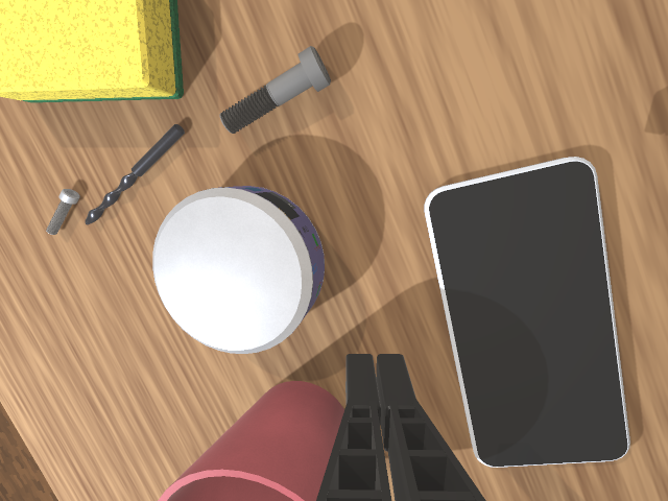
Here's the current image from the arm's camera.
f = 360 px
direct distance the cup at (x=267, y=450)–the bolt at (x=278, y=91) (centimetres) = 16.0
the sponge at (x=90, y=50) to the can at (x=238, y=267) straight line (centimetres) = 12.3
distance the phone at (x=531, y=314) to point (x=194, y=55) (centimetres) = 21.7
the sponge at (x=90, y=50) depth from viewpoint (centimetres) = 16.8
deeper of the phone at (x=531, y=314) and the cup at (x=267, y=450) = phone
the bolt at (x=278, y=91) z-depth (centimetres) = 17.0
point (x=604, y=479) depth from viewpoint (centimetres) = 19.3
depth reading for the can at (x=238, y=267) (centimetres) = 17.0
